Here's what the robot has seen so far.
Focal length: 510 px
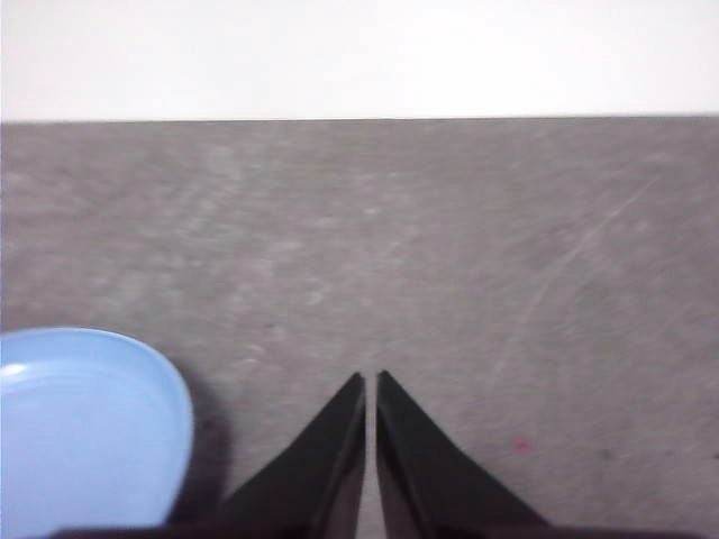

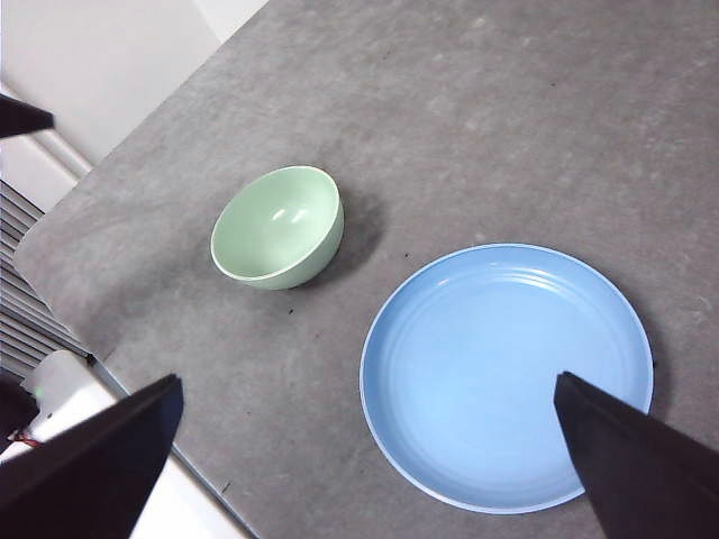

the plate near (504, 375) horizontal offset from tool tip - 9.9 centimeters right
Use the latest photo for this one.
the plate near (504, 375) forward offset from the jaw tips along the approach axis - 21.2 centimeters
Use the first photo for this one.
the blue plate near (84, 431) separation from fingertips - 21.0 centimeters
